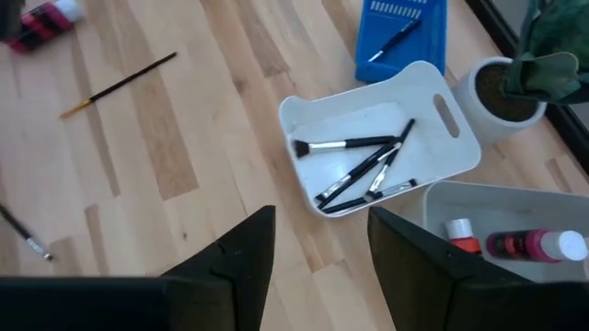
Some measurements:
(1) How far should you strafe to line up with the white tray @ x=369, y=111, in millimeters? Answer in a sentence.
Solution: The left/right gap between the gripper fingers and the white tray @ x=369, y=111 measures 91 millimeters to the right.
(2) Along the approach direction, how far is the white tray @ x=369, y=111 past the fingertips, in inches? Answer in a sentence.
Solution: Looking down the gripper's axis, the fingertips are behind the white tray @ x=369, y=111 by 12.4 inches.
